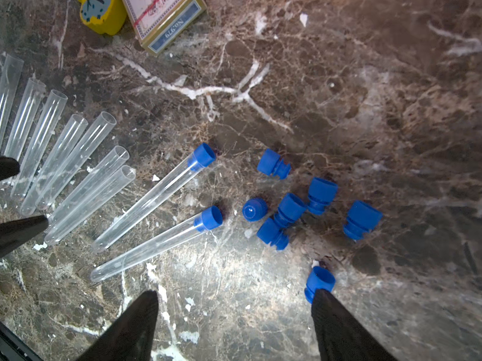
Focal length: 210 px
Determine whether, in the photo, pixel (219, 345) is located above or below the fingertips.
below
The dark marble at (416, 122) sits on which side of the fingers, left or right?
right
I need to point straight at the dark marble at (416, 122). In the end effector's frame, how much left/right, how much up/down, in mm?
right: 107 and up: 64
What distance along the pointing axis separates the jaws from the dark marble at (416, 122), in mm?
60
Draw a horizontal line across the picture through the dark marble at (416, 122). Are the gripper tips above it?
no
